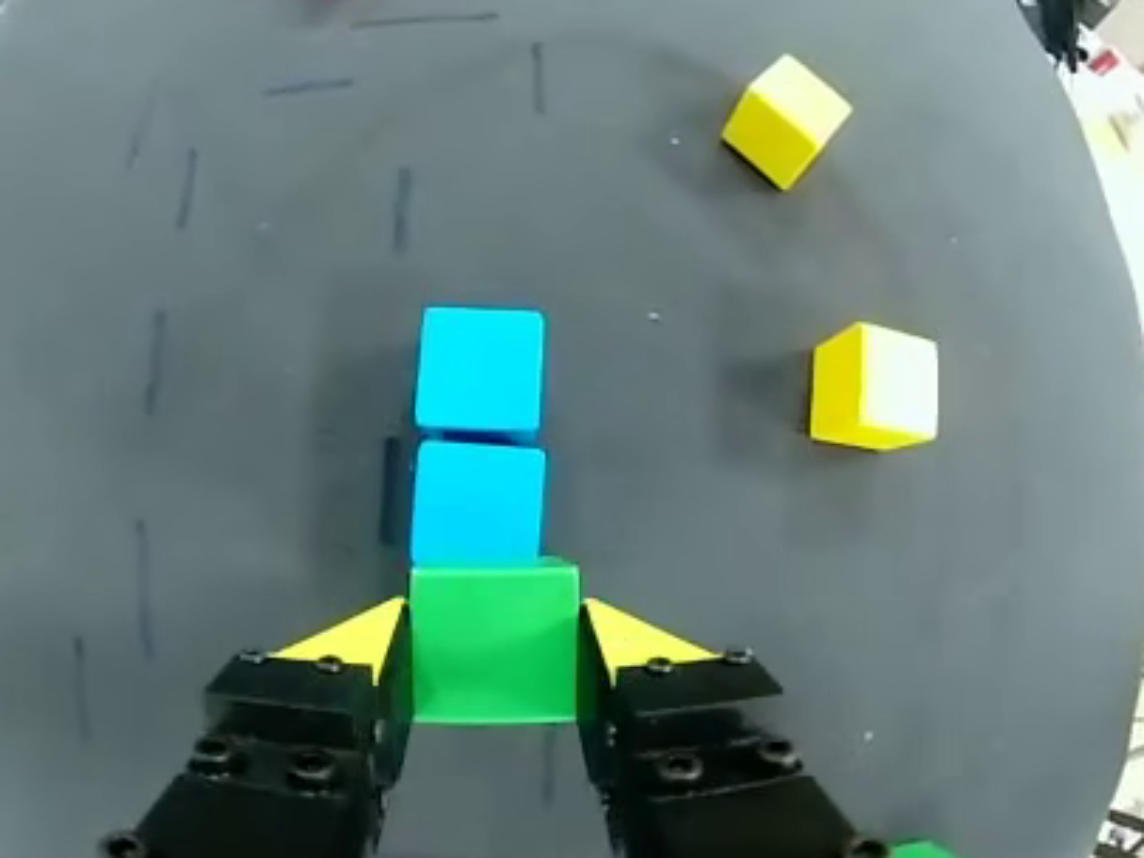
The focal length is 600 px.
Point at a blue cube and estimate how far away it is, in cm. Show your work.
Location: (475, 517)
Endpoints: (413, 503), (543, 503)
Apparent size = 543 - 413 = 130 px
True size ~ 3.1 cm
Distance from the camera = focal length * true size / apparent size = 600 * 3.1 / 130 = 14.3 cm
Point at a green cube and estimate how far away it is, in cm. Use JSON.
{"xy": [495, 630], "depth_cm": 10.1}
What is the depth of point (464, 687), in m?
0.098
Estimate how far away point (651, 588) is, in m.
0.160
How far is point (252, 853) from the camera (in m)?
0.046
